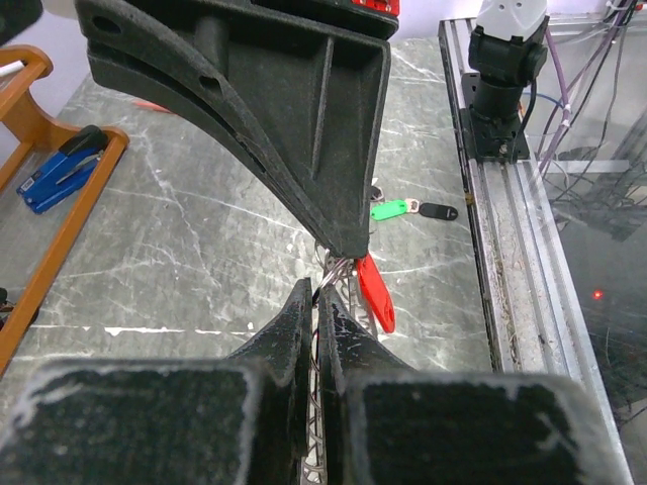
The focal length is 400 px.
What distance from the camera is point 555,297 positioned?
1.392ft

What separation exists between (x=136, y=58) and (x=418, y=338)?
36.7cm

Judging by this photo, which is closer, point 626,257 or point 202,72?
point 202,72

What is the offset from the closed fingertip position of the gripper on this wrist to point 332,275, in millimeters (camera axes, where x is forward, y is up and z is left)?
(6, 7, -2)

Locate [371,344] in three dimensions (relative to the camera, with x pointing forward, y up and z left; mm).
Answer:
(90, -22, -11)

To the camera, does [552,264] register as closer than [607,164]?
Yes

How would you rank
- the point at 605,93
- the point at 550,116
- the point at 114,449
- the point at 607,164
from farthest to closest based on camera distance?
the point at 607,164, the point at 605,93, the point at 550,116, the point at 114,449

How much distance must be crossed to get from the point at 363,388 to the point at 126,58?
13.6cm

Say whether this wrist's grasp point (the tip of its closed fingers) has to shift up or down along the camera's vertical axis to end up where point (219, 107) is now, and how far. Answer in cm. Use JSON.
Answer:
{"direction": "up", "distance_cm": 6.4}

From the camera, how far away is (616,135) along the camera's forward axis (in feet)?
3.022

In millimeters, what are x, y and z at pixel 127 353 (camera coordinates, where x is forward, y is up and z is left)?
(443, -121, 220)

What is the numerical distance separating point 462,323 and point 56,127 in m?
0.667

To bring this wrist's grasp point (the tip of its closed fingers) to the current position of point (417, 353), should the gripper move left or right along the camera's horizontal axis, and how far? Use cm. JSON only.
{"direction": "right", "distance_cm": 9.6}

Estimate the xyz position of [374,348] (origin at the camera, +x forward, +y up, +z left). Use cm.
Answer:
(8.7, -2.3, -1.1)

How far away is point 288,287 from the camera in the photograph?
1.538 ft

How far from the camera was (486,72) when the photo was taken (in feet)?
1.681

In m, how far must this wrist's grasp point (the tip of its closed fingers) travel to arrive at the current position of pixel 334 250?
0.017

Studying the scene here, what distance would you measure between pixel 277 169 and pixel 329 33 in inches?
1.90

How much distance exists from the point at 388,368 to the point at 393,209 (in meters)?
0.449

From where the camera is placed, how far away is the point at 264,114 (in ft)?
0.446

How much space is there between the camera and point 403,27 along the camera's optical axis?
0.789 m

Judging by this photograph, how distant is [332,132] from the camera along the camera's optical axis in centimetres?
14.7

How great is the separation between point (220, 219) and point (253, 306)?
0.145 m

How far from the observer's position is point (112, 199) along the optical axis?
1.926 feet

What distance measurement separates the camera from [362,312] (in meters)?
0.166

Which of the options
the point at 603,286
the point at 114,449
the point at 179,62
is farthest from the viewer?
the point at 603,286
